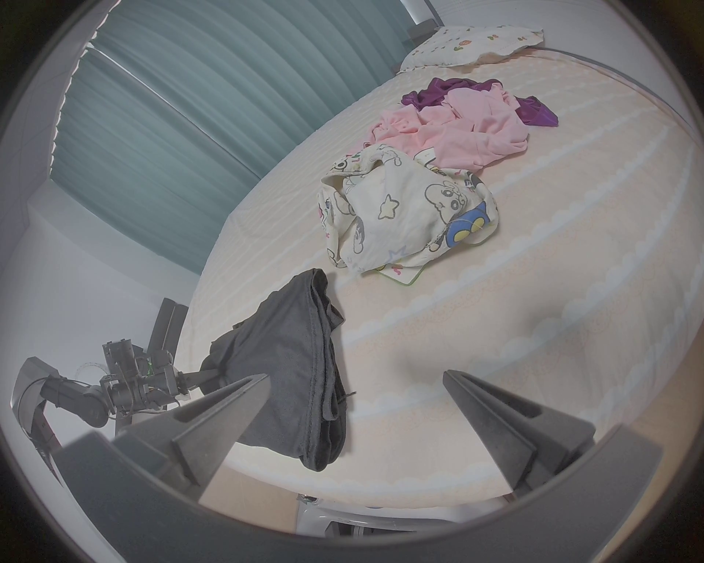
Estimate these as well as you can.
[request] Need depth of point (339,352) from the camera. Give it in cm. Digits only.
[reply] 20.4
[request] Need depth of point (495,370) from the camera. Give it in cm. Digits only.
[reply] 11.4
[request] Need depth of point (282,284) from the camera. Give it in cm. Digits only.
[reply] 33.4
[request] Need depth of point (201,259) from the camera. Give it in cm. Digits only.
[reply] 196.9
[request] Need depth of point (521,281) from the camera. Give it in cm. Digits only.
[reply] 12.8
